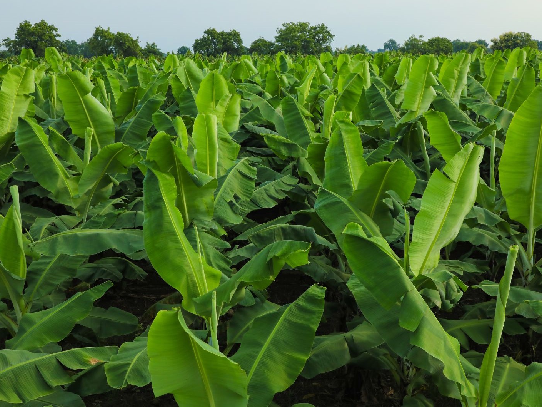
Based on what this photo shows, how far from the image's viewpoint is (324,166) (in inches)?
155

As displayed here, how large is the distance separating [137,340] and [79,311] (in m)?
0.36

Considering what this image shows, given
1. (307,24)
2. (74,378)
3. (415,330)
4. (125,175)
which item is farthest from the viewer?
(307,24)

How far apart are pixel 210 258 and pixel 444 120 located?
1.96 m

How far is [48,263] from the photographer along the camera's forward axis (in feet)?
10.6

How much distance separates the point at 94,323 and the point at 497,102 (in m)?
5.20

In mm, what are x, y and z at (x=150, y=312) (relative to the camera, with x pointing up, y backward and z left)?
(-810, -3735, 898)

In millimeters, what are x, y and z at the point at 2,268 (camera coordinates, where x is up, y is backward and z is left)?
(-385, -2988, 1589)

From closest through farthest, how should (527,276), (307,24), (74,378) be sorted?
(74,378)
(527,276)
(307,24)

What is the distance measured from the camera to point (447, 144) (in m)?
3.63

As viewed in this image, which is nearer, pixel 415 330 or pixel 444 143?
pixel 415 330

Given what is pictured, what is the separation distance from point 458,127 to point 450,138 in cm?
118

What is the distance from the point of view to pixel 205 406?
214 cm

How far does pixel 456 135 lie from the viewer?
11.7 ft

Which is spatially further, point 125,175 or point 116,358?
point 125,175

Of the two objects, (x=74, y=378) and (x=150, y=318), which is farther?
(x=150, y=318)

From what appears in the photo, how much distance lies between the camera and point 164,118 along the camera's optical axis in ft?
14.4

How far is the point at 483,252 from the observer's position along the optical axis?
4.15 metres

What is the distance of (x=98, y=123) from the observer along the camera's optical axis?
4.67 metres

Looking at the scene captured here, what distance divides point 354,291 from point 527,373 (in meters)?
0.87

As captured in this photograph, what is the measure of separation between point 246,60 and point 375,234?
7086 millimetres

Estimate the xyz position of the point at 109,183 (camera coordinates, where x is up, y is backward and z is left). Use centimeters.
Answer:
(16, -409, 131)

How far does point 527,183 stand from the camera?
3259 millimetres
